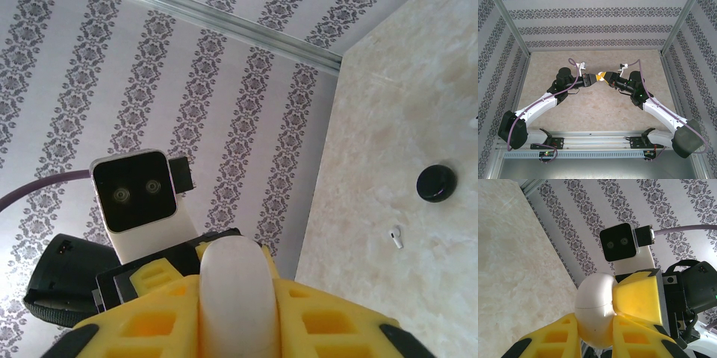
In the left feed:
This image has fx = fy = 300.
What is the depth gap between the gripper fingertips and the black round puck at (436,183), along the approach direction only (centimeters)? approximately 26.0 cm
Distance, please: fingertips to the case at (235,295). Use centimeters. approximately 2.2 cm
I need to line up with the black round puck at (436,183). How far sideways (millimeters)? 248 mm right
